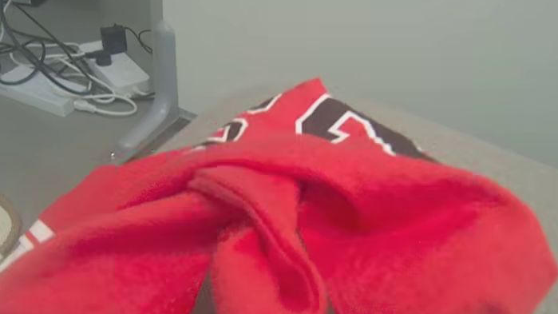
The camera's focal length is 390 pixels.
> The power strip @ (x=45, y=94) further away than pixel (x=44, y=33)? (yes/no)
no
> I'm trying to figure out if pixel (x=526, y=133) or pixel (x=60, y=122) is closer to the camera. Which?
pixel (x=526, y=133)
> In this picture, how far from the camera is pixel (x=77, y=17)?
134.0 cm
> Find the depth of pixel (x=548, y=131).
57.6 cm
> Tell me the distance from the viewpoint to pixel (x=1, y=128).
85.4 cm
